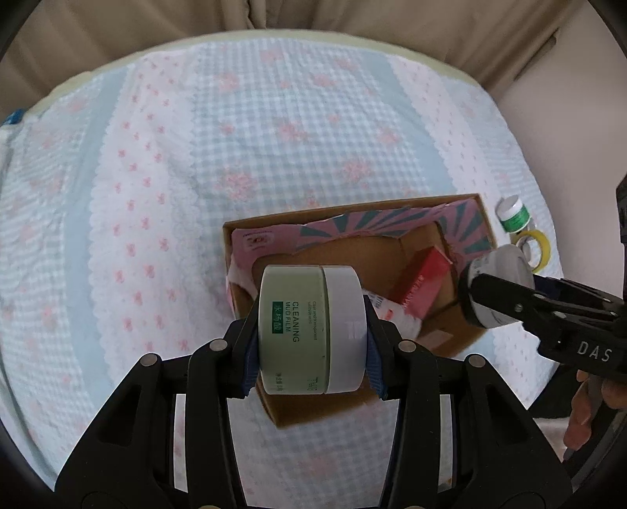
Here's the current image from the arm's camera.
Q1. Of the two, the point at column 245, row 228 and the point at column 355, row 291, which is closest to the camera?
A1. The point at column 355, row 291.

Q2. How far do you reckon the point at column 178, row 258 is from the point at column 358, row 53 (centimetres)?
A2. 54.4 centimeters.

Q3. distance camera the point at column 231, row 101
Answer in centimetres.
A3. 31.7 centimeters.

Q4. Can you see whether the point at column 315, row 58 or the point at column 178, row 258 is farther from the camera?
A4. The point at column 315, row 58.

